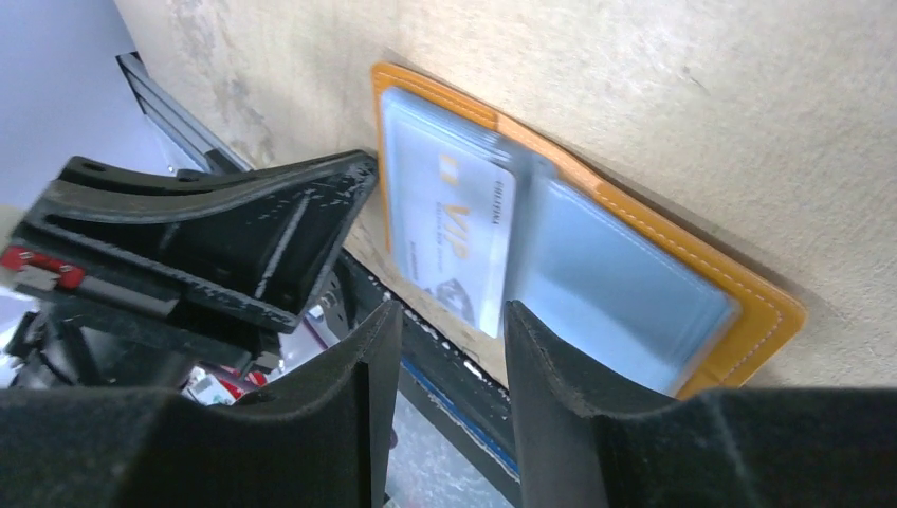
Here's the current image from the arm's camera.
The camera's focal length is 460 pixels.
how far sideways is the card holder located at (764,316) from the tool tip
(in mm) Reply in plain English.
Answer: For the card holder located at (764,316): 74 mm to the right.
